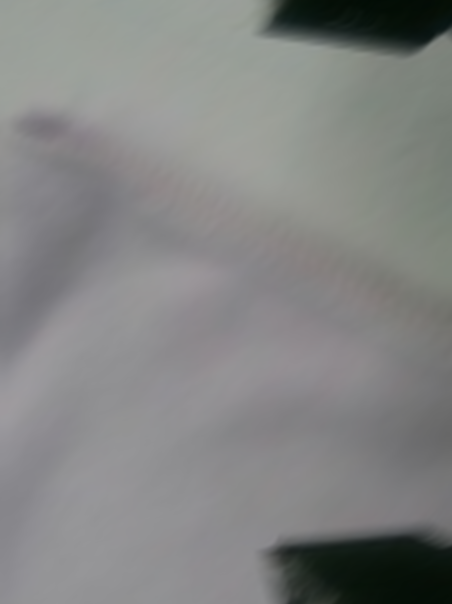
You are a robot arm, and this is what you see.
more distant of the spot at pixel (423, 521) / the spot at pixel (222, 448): the spot at pixel (222, 448)
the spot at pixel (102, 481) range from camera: 17.1 cm
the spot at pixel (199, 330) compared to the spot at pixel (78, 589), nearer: the spot at pixel (199, 330)
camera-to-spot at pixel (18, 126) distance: 18.3 cm
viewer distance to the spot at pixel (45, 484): 18.3 cm
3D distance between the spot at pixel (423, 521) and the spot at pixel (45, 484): 9.9 cm
